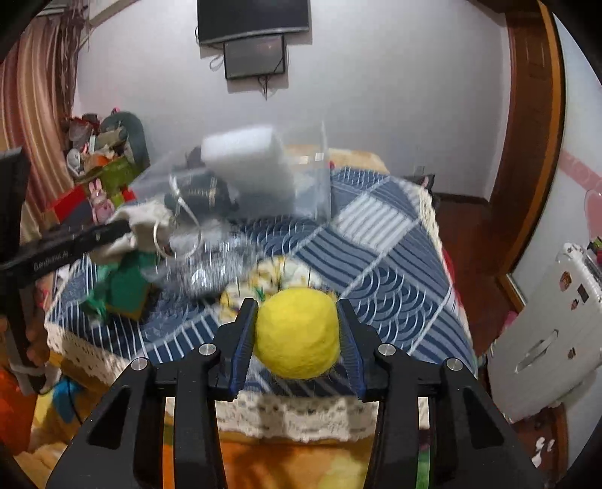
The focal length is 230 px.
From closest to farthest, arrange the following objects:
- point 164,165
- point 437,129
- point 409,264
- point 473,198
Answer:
point 409,264 < point 164,165 < point 437,129 < point 473,198

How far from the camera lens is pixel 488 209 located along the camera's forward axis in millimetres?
1626

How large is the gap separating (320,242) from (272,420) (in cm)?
16.7

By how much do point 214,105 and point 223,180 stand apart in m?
1.512

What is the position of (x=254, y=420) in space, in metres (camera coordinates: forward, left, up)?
(0.121, 0.026, -0.112)

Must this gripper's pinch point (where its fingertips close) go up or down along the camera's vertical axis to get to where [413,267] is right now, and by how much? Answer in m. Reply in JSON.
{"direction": "up", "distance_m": 0.021}

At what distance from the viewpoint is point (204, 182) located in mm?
232

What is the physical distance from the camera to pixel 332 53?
108.5 cm

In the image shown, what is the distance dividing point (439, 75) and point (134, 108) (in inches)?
90.91

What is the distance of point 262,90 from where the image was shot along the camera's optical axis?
1.272 meters

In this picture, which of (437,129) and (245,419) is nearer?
(245,419)

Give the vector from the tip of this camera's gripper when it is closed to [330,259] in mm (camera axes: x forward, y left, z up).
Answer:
(85, -32, 28)

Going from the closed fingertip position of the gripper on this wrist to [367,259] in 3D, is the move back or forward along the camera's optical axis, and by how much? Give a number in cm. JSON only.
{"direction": "forward", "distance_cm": 7.6}

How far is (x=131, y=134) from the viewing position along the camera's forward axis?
4.139 ft

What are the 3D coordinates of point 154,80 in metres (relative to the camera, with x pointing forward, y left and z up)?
(1.130, 1.025, 1.247)

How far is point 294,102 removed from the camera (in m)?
1.327

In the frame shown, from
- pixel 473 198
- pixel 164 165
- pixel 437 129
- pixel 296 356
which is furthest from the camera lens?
pixel 473 198

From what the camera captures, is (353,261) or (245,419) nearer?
(245,419)

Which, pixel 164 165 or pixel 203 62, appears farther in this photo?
pixel 203 62

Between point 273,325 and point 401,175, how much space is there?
6.119 feet

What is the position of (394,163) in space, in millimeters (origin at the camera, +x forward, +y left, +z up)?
(1576, -764, 664)

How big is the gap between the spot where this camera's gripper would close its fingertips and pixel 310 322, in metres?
0.029

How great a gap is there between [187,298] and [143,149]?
1787 mm

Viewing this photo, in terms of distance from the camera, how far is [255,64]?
1.097 meters

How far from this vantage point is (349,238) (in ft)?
0.751

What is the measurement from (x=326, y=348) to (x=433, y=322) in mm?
114

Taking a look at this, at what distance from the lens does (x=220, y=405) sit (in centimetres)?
12.8
